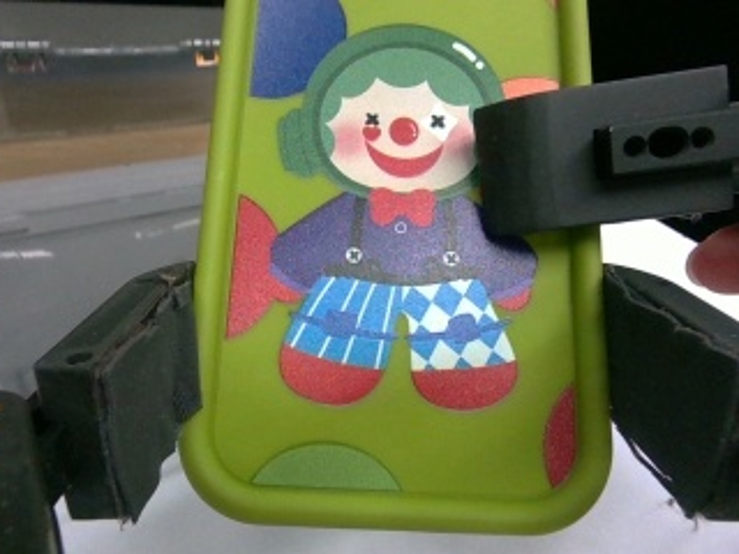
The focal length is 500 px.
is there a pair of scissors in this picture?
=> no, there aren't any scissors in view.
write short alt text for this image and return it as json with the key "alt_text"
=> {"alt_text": "a green phone case with a cartoon clown design, surrounded by black gripper fingers"}
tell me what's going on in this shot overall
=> a green phone case with a cartoon character printed on it sits between dark gripper fingers, with another black piece overlapping its right side. a fingertip pokes in at the right edge. the background is a blurry mix of grey, brown and white surfaces with some black areas.
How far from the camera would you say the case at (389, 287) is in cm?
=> 8.7 centimetres
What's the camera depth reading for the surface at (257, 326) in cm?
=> 8.6 centimetres
